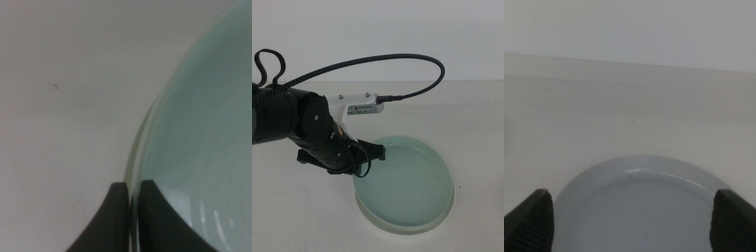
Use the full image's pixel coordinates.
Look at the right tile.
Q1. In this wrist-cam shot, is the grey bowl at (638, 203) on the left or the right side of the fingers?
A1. right

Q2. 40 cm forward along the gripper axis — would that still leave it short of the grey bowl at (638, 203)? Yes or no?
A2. no

